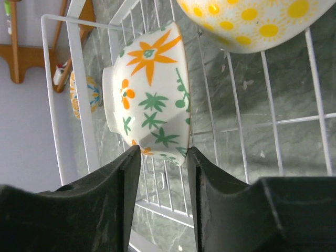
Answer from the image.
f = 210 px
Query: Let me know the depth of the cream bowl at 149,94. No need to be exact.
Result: 0.13 metres
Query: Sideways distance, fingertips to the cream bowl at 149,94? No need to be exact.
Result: left by 0.01 metres
